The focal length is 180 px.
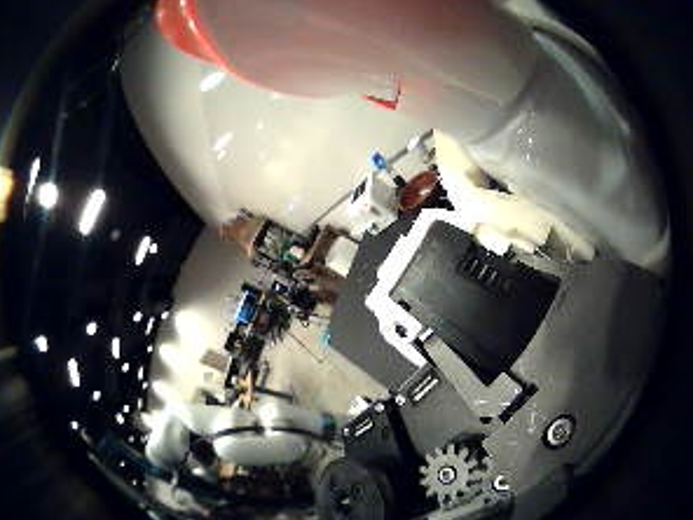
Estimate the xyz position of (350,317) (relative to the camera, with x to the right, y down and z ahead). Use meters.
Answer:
(0.014, 0.237, 0.712)

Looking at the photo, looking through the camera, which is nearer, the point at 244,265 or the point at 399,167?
the point at 399,167

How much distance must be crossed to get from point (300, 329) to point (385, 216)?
3112 millimetres

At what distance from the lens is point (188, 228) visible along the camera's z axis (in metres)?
4.35

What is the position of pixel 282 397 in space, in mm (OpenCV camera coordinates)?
(-914, 1958, 2043)

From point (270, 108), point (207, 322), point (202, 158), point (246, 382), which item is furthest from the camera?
point (207, 322)

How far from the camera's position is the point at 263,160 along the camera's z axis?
1.24 metres

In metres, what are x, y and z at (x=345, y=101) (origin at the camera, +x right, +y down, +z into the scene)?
(-0.005, -0.716, 0.628)

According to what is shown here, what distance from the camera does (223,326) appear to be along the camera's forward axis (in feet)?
15.79

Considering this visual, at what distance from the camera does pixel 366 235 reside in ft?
3.18

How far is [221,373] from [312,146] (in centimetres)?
657.6

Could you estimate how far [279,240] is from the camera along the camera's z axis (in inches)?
62.30

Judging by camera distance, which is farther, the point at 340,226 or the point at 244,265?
the point at 244,265

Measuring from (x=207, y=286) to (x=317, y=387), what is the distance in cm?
526.4

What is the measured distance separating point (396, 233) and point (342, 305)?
404 mm

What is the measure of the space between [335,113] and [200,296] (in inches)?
256.91

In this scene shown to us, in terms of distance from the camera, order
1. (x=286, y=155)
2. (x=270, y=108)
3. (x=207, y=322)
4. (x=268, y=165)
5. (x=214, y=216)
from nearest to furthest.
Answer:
(x=270, y=108)
(x=286, y=155)
(x=268, y=165)
(x=214, y=216)
(x=207, y=322)

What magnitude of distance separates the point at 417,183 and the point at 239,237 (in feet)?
7.45

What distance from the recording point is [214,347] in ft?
14.73

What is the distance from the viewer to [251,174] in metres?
1.48

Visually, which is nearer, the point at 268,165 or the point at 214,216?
the point at 268,165

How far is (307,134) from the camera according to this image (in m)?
0.89

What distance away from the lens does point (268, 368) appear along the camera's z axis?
3.79 m
